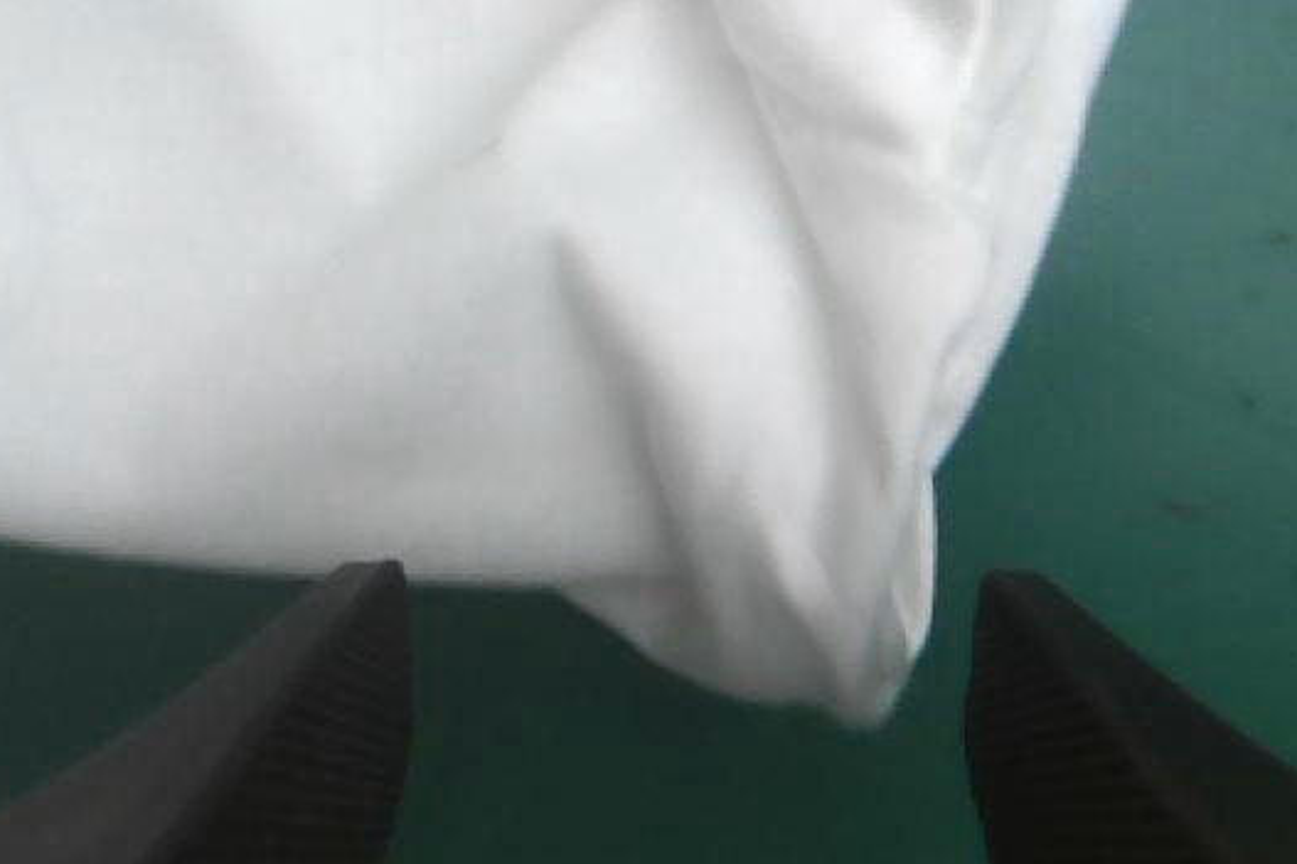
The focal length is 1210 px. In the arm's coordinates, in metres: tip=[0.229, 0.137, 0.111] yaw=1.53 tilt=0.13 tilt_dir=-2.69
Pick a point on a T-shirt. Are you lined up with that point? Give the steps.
T-shirt: pixel (852, 638)
Going straight down, the gripper lands at: (700, 561)
Error right in the picture ≈ 0.018 m
Error up in the picture ≈ -0.009 m
Picture right, in the arm's axes = (cos(yaw), sin(yaw)) = (cos(1.53), sin(1.53)) = (0.041, 0.999)
Picture up, in the arm's axes = (-sin(yaw), cos(yaw)) = (-0.999, 0.041)
Move = error right × picture right + error up × picture up = 0.018 × (0.041, 0.999) + (-0.009) × (-0.999, 0.041) = (0.010, 0.018) m
Goal = tip + move = (0.229, 0.137) + (0.010, 0.018) = (0.239, 0.155) m
Length of the move = √(0.010² + 0.018²) = 0.021 m
Lined up (within 0.02 m)? 0.021 ≥ 0.02, so no
